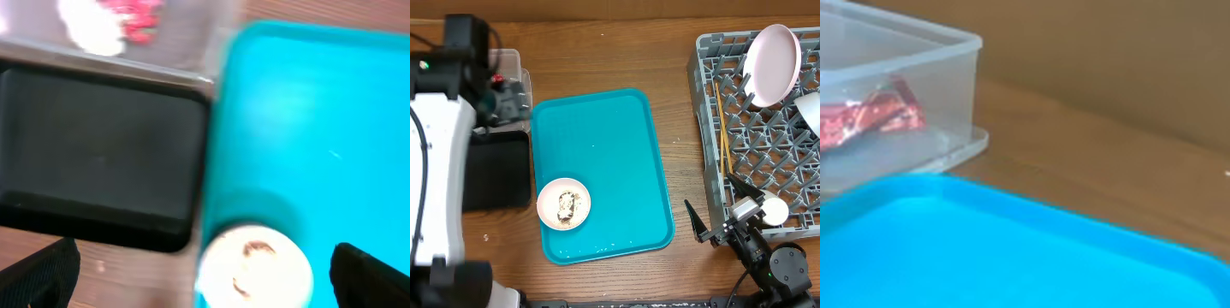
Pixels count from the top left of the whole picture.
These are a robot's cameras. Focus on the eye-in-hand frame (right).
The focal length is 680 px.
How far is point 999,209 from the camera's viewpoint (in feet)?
1.747

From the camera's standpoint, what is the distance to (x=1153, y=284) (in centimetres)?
44.6

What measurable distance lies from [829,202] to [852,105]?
0.236ft

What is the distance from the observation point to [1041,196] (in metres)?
0.573

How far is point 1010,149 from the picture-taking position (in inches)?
26.30

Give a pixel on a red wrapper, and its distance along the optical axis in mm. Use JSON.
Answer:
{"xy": [833, 121], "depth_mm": 518}

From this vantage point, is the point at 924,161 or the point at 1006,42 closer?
the point at 924,161

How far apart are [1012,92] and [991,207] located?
0.311 metres

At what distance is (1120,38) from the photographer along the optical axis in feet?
2.386

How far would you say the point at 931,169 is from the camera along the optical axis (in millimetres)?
600

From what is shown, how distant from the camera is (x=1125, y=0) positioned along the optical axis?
0.710 meters

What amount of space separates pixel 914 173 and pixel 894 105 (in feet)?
0.182

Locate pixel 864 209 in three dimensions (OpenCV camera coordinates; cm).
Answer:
(-11.5, 4.2, 53.5)

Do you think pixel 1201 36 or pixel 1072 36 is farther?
pixel 1072 36

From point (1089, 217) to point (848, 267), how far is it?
0.592 ft

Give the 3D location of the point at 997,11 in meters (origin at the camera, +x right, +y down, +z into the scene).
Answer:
(-0.028, -0.172, 0.856)

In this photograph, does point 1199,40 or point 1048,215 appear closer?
point 1048,215

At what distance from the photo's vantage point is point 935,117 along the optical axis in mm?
595
